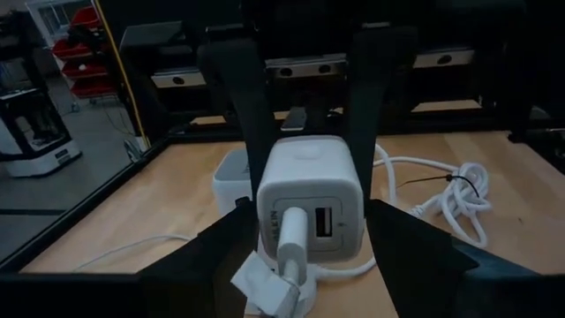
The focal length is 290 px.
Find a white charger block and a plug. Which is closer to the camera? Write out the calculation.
White charger block: at (232, 179), depth ≈ 21.6 cm
Plug: at (311, 184), depth ≈ 9.3 cm
Compare the depths: 9.3 < 21.6
Answer: plug
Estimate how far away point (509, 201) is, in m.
0.367
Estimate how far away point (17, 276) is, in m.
0.035
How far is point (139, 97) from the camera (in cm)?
134.7
